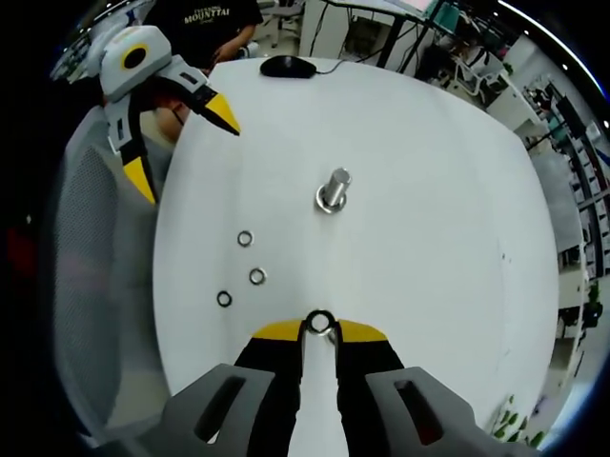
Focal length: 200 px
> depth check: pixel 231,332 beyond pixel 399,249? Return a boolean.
False
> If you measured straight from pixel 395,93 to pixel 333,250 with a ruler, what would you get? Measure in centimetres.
Roughly 36.9 centimetres.
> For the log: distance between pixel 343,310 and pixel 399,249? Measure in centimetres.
Roughly 10.4 centimetres.
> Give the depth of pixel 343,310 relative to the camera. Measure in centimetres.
Roughly 21.3 centimetres.
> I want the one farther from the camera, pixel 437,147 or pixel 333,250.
Pixel 437,147.
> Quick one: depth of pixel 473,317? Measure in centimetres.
Roughly 22.7 centimetres.
